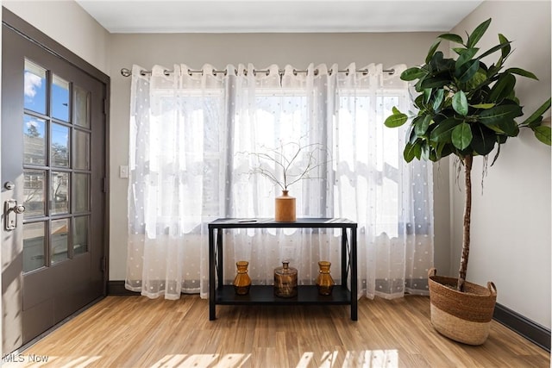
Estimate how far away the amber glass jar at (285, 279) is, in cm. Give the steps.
Endpoints: (285, 260), (285, 298)
Physical size ~ 28.7 cm
Size in the image = 298 - 260 = 38 px
Focal length ~ 300 px
Depth = focal length * physical size / size in the image = 300 * 28.7 / 38 = 226.6 cm
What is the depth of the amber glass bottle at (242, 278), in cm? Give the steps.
Endpoints: (242, 260), (242, 295)
Physical size ~ 27.2 cm
Size in the image = 295 - 260 = 35 px
Depth = focal length * physical size / size in the image = 300 * 27.2 / 35 = 233.1 cm
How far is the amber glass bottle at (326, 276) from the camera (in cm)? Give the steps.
Endpoints: (325, 261), (325, 295)
Physical size ~ 27.0 cm
Size in the image = 295 - 261 = 34 px
Depth = focal length * physical size / size in the image = 300 * 27.0 / 34 = 238.2 cm
